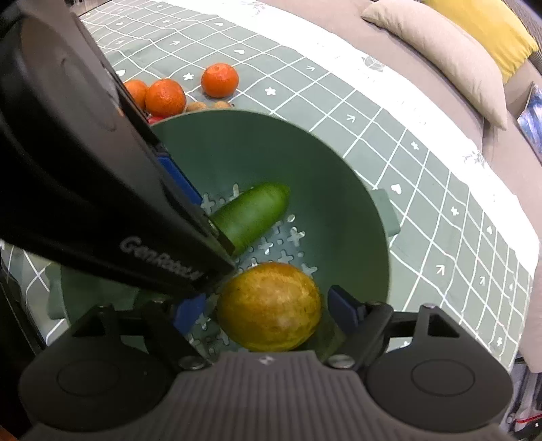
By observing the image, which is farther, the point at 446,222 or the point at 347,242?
the point at 446,222

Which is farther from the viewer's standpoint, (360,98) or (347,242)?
(360,98)

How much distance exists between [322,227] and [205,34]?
1.175 feet

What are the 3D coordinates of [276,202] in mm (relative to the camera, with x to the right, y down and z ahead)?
(6, -20, 186)

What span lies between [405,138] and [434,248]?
0.514ft

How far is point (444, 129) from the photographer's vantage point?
33.7 centimetres

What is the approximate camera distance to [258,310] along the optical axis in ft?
0.397

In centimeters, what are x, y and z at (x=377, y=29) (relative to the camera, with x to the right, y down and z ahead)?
(26.1, -47.5, 42.1)

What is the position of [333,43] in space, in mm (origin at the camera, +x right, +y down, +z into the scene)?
(119, -337, 362)

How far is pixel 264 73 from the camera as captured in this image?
289 mm

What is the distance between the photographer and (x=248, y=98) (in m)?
0.266

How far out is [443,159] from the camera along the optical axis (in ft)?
1.002

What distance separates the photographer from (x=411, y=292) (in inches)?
8.69

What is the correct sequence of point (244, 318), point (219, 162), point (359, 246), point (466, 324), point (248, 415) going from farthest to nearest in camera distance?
point (466, 324), point (219, 162), point (359, 246), point (244, 318), point (248, 415)

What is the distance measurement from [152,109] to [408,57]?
52.8cm

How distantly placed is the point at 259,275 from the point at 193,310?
0.144ft

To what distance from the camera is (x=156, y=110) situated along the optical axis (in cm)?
21.5

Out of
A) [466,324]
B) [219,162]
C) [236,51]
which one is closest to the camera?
[219,162]

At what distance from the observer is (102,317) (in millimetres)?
72

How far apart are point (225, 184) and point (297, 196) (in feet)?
0.199

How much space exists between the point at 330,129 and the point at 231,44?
20.7 cm

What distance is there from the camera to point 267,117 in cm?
15.9

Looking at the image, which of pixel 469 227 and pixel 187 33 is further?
pixel 187 33
